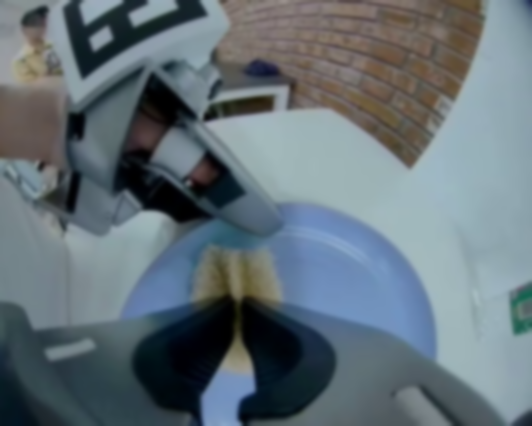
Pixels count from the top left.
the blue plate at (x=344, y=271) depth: 13.8cm
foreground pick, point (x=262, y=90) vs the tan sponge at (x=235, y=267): The tan sponge at (x=235, y=267)
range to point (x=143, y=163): 6.5cm
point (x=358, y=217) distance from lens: 18.8cm
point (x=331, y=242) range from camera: 14.3cm
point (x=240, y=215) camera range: 9.7cm
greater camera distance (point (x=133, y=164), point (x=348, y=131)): Point (x=348, y=131)
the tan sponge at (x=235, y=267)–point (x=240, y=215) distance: 4.6cm
